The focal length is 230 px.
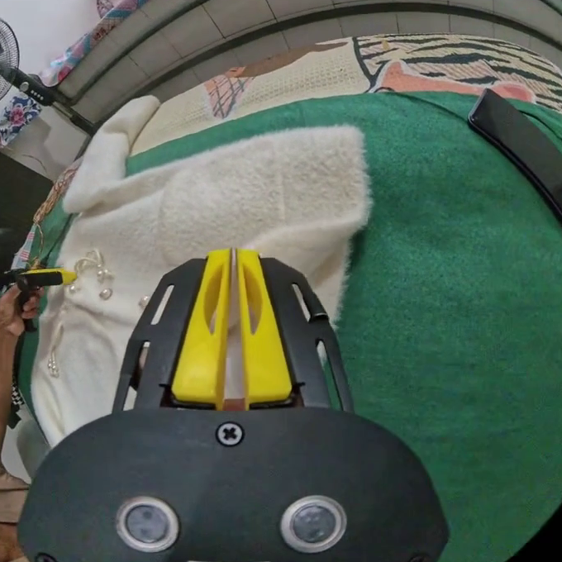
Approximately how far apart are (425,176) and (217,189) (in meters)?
0.247

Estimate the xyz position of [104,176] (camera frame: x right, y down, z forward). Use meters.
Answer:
(-0.360, -0.215, 0.354)

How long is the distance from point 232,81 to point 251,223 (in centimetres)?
42.8

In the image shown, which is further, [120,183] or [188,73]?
[188,73]

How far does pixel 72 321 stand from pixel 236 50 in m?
1.214

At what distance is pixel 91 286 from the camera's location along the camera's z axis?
355mm

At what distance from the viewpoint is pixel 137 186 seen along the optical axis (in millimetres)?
319

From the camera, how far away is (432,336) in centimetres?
19.6

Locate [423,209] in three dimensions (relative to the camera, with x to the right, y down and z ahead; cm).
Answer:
(15.5, -7.1, 22.0)

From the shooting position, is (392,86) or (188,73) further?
(188,73)

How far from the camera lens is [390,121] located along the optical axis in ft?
0.788

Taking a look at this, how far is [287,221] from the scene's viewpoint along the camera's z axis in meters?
0.239

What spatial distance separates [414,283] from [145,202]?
37.1cm

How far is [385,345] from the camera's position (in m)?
0.209

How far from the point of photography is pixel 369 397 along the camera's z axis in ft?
0.662

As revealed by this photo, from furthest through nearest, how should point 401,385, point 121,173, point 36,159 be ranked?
point 36,159, point 121,173, point 401,385

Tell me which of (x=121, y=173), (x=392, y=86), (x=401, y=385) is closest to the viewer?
(x=401, y=385)

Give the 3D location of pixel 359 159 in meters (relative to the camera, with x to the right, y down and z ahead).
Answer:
(0.080, -0.112, 0.199)

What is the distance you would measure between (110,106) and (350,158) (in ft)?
5.385

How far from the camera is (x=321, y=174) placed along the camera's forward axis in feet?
0.719

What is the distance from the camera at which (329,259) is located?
0.233 metres

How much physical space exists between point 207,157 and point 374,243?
0.244m

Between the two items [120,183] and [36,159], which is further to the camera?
[36,159]
